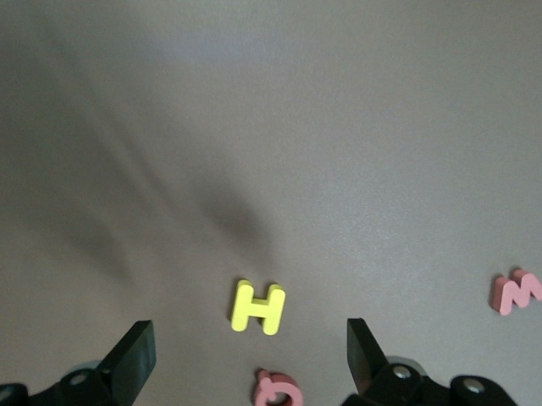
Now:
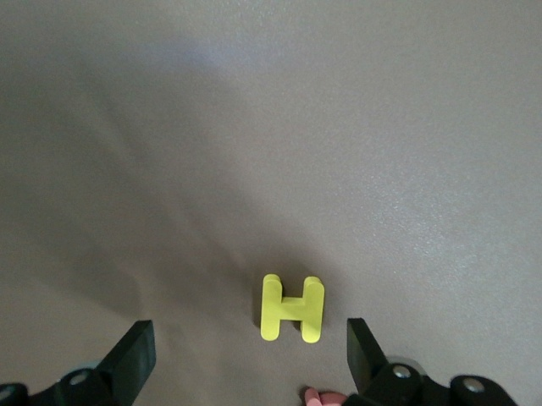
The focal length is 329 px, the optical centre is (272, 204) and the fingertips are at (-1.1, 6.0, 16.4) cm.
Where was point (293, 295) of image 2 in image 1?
[259, 297]
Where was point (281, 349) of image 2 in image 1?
[245, 339]
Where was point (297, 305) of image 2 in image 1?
[263, 306]
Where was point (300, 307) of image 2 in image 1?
[265, 307]
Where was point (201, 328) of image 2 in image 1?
[183, 319]
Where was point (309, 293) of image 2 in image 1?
[273, 297]
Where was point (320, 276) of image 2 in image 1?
[282, 283]
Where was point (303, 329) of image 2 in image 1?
[265, 324]
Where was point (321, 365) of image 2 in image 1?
[274, 352]
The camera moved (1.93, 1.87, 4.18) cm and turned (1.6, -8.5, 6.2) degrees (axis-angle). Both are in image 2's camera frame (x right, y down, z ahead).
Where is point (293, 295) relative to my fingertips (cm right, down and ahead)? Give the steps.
Same point in image 1: (259, 297)
Lens distortion: small
Without the rotation = (259, 297) rotated by (-1.6, 8.5, -6.2) degrees = (319, 306)
Shift in x = 319 - 293 = 26 px
Pixels from centre = 319 - 272 = 47 px
Depth = (focal length · move right - pixels from centre · move ahead) / shift = (329 · 1.93 - 47 · 4.18) / 26 = (634.97 - 196.46) / 26 = 438.51 / 26 = 16.9 cm
Right of the camera = (x - centre x) · depth / focal length = (293 - 272) · 16.9 / 329 = 1.1 cm
Down from the camera = (y - centre y) · depth / focal length = (295 - 204) · 16.9 / 329 = 4.7 cm
Offset = (right, down, depth) - fingertips = (1.1, 4.7, 16.9) - (-1.1, 6.0, 16.4) = (2.2, -1.3, 0.5) cm
Between the fingers? maybe
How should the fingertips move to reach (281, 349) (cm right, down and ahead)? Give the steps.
Same point in image 1: (245, 339)
Lens distortion: small
Without the rotation = (245, 339) rotated by (-1.6, 8.5, -6.2) degrees = (309, 350)
Shift in x = 309 - 281 = 28 px
Pixels from centre = 309 - 272 = 37 px
Depth = (focal length · move right - pixels from centre · move ahead) / shift = (329 · 1.93 - 37 · 4.18) / 28 = (634.97 - 154.66) / 28 = 480.31 / 28 = 17.2 cm
Right of the camera = (x - centre x) · depth / focal length = (281 - 272) · 17.2 / 329 = 0.5 cm
Down from the camera = (y - centre y) · depth / focal length = (349 - 204) · 17.2 / 329 = 7.6 cm
Offset = (right, down, depth) - fingertips = (0.5, 7.6, 17.2) - (-1.1, 6.0, 16.4) = (1.6, 1.6, 0.8) cm
Between the fingers? maybe
